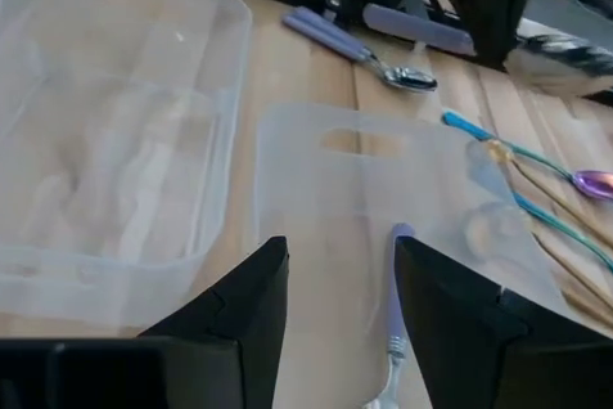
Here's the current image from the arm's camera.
What's the straight-line gap from fingertip to the handle @ 350,48? Measure in centimetres. Tell me briefly. The gap from the gripper tips to the handle @ 350,48 is around 35 cm.
What's the straight-line gap from fingertip to the iridescent spoon @ 607,185? Measure in centimetres. Tell me briefly. The gap from the gripper tips to the iridescent spoon @ 607,185 is around 40 cm.
